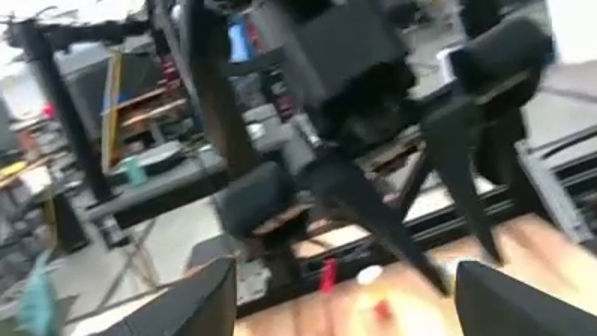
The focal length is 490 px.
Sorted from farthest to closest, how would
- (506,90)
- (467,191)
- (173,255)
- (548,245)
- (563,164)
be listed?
1. (173,255)
2. (563,164)
3. (548,245)
4. (506,90)
5. (467,191)

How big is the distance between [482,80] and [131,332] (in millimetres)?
216

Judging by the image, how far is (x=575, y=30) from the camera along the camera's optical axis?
11.981 feet

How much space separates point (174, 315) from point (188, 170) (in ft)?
3.250

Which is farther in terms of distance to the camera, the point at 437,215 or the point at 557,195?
the point at 437,215

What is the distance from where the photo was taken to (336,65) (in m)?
0.203

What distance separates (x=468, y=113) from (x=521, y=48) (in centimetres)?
4.1

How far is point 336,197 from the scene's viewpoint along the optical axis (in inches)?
9.21

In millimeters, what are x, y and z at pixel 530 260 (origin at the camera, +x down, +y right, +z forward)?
(110, 276, 568)

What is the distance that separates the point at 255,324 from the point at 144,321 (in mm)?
610

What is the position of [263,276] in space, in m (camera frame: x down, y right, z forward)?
(0.164, -0.053, 0.723)

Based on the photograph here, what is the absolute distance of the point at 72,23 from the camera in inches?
39.99

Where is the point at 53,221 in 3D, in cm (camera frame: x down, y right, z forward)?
(45.9, -209.7, 414.1)

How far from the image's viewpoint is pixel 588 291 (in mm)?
485

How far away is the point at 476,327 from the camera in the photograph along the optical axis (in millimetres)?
94

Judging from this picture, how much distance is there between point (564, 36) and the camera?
3.666 m

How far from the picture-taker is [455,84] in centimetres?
24.8

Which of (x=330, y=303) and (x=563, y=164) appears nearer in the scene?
(x=330, y=303)

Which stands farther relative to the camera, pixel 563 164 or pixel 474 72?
pixel 563 164

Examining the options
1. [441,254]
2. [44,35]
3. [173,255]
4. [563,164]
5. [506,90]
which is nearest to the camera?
[506,90]

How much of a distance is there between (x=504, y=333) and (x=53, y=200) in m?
4.588

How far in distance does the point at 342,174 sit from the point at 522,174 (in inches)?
19.49

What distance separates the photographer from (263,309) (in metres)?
0.684
